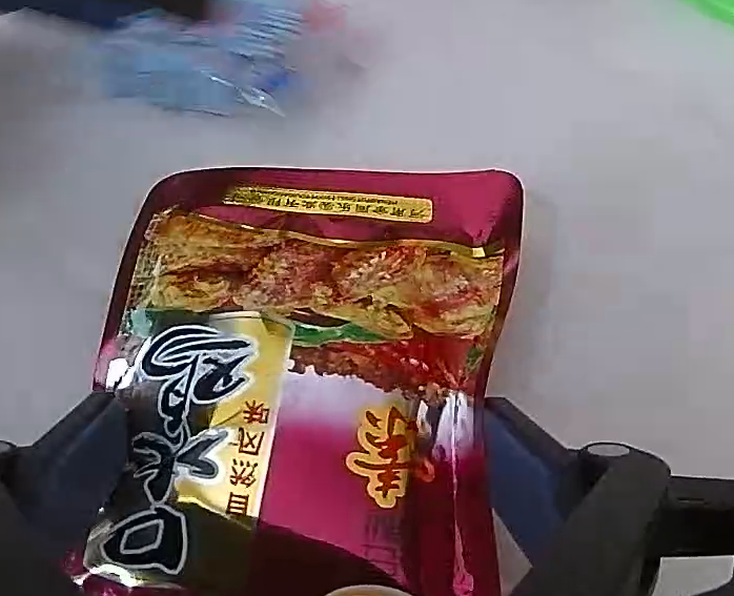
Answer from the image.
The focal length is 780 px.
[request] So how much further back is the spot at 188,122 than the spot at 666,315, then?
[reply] ~3.2 centimetres
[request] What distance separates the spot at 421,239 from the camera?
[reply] ~15.1 centimetres
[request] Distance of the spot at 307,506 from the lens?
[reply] ~12.0 centimetres
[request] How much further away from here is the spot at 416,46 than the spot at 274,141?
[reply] ~3.5 centimetres
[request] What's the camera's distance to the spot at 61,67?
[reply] ~24.2 centimetres
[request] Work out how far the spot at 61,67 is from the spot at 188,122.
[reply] ~5.6 centimetres
